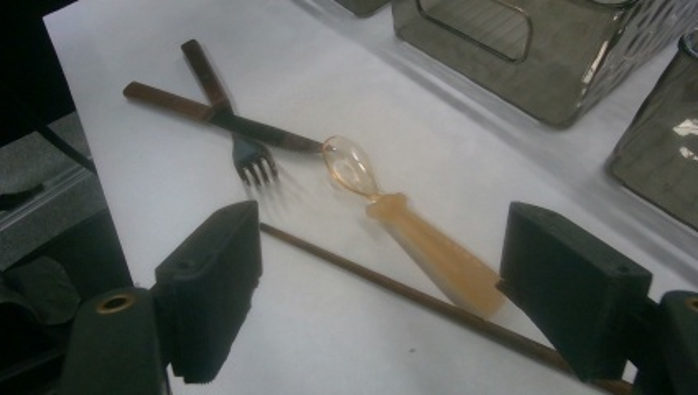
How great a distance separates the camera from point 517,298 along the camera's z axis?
0.092 metres

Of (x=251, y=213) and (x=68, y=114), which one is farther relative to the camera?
(x=68, y=114)

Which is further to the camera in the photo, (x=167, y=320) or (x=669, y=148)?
(x=669, y=148)

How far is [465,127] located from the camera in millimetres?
223

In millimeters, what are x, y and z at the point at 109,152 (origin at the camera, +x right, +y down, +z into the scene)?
(-184, -35, 273)

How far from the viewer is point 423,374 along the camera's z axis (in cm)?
15.7

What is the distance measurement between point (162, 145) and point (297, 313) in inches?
6.74

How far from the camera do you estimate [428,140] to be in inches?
8.77

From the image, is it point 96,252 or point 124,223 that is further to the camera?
point 96,252

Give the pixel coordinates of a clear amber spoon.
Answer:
[412,239]

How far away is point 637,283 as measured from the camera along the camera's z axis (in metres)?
0.064

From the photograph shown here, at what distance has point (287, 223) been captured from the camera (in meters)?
0.210

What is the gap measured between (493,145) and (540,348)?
112 mm

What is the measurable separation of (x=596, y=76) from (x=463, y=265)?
11.6 cm

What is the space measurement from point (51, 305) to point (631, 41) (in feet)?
1.393

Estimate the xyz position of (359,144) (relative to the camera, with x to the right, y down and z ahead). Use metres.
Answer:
(0.007, -0.035, 0.231)

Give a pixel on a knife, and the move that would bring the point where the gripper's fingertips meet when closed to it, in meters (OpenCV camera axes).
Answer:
[221,119], offset (-0.101, -0.064, 0.147)

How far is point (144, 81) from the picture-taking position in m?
0.312

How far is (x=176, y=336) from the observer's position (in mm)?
66
